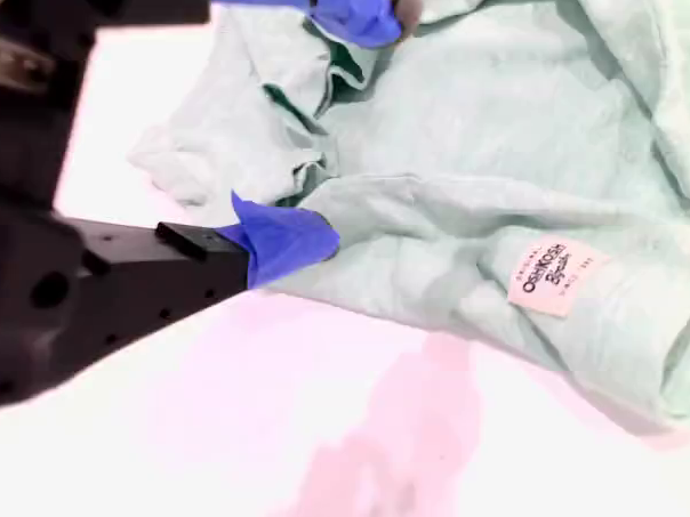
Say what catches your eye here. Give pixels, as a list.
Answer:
- small white label [552,276]

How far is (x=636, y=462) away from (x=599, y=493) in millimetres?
14

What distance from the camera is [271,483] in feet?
0.62

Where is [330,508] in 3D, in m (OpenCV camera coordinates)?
(-0.004, 0.095, 0.174)

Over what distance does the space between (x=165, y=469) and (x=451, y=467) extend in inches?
5.02

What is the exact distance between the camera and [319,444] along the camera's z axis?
185 mm

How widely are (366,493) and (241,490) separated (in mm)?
54

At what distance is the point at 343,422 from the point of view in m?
0.18

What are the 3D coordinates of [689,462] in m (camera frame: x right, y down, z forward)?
(0.087, 0.057, 0.124)

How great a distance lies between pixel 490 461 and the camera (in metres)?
0.15

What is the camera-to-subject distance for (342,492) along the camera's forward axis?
174 mm

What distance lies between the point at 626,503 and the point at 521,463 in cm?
2.8

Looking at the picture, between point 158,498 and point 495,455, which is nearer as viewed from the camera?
point 495,455

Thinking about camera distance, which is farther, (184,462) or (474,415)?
(184,462)

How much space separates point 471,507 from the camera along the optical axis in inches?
5.90

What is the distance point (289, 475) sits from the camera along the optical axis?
0.614 feet

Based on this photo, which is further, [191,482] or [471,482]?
[191,482]

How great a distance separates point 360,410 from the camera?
0.18m
